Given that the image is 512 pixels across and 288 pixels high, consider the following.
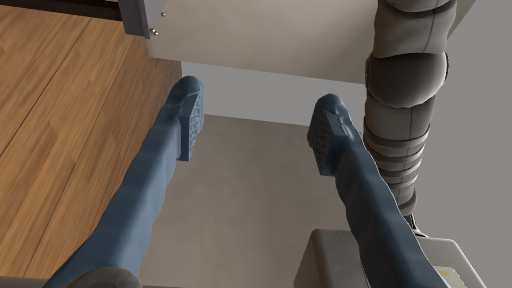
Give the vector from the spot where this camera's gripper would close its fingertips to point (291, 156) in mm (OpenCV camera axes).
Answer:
(453, 178, 3713)

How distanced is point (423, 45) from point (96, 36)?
198.1 centimetres

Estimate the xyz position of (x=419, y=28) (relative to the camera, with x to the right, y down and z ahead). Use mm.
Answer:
(173, -122, 322)

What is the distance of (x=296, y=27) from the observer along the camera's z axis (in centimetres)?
266.5

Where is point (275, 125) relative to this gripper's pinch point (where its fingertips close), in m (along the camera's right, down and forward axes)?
(0.266, -0.235, 3.990)

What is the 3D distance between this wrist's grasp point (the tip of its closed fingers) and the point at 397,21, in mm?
239

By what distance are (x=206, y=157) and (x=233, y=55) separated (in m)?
1.34

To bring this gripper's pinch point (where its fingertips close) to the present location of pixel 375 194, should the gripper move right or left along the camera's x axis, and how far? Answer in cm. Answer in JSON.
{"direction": "right", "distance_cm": 4.3}

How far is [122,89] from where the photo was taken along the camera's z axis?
2371mm

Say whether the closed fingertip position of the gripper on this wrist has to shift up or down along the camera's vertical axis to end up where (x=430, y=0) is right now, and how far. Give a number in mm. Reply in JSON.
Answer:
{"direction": "up", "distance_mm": 122}

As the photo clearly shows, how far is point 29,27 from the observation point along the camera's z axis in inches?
49.61

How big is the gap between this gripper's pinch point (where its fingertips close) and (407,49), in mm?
264

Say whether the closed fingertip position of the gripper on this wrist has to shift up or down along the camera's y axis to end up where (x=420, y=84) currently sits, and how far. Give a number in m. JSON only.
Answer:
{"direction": "up", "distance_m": 0.054}

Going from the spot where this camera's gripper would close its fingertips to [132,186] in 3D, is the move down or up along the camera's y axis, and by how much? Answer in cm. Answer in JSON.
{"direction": "down", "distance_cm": 3.2}

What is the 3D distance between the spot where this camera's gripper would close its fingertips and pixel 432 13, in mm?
253

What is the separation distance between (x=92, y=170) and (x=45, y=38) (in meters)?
0.91

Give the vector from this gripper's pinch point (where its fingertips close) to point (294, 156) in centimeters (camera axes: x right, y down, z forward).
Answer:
(49.2, 17.8, 371.9)

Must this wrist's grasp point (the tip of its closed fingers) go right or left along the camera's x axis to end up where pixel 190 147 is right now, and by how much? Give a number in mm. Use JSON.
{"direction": "left", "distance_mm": 33}

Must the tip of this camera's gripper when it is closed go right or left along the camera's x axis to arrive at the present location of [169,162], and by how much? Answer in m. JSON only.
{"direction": "left", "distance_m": 0.037}

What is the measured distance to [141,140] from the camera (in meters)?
3.03
